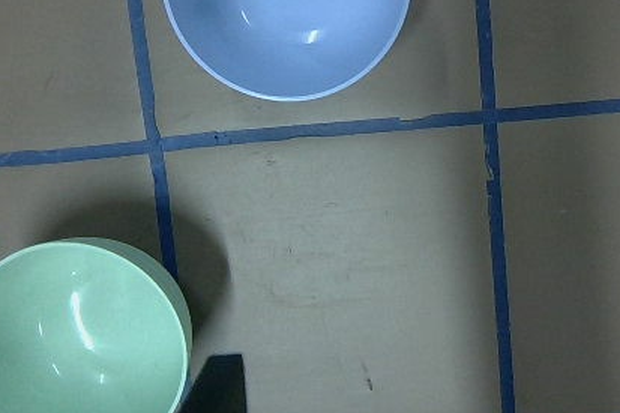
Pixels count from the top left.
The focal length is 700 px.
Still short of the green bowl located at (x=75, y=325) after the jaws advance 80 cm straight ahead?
nope
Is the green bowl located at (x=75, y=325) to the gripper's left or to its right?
left
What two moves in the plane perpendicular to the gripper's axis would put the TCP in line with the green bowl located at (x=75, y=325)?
25.1 cm left; 13.3 cm down
